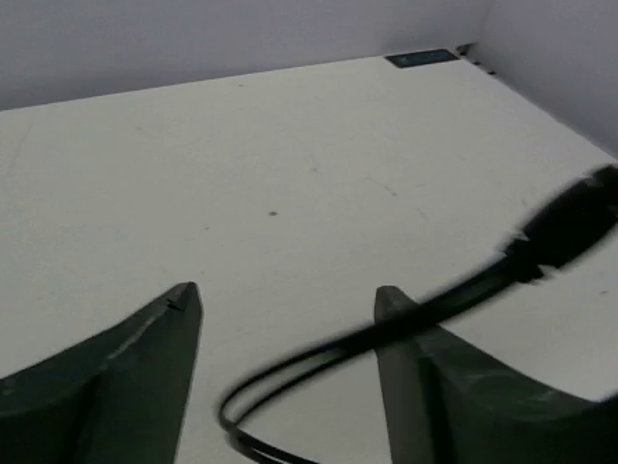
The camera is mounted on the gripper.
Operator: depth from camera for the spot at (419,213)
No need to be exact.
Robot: Its depth is about 469 mm.
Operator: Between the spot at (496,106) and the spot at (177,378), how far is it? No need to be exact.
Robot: Roughly 594 mm in a straight line.
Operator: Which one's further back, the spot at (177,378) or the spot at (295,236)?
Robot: The spot at (295,236) is further.
